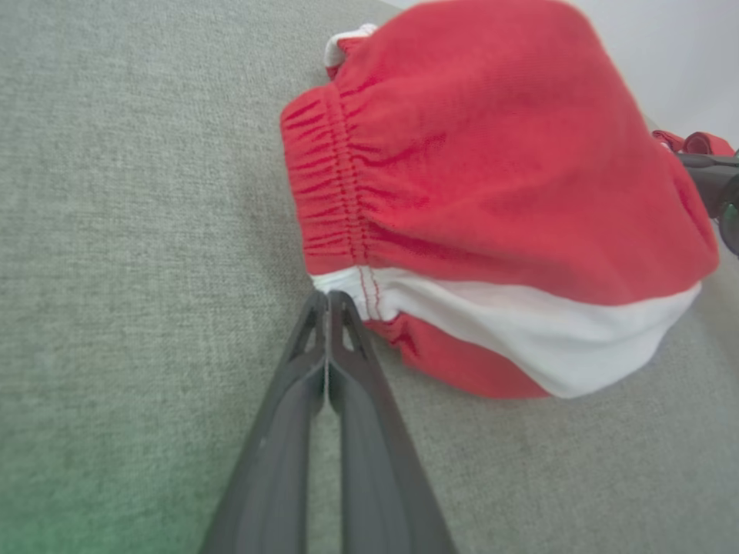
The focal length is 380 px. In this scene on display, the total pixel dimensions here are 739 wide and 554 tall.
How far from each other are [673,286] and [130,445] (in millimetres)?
157

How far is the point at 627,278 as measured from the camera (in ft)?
0.36

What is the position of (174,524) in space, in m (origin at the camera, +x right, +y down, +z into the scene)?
(-0.042, 0.054, 0.073)

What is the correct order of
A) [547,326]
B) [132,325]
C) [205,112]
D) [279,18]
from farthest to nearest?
[279,18], [205,112], [547,326], [132,325]

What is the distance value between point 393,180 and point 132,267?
7.1 cm

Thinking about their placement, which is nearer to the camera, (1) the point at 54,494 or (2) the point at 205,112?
(1) the point at 54,494

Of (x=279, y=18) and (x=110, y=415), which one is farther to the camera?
(x=279, y=18)

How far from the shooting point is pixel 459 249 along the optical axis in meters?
0.10

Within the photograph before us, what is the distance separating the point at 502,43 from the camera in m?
0.09

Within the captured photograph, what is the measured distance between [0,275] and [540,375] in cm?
14.4

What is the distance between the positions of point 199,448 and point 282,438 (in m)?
0.04

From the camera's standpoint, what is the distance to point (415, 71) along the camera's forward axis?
3.53 inches

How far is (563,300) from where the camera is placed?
0.350 ft

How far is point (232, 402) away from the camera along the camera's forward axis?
0.09 meters

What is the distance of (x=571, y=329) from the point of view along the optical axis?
107mm

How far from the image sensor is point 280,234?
119 mm

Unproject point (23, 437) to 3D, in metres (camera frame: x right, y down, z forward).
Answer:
(-0.071, 0.033, 0.065)

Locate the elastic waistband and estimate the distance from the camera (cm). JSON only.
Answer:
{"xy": [334, 176], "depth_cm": 9.1}
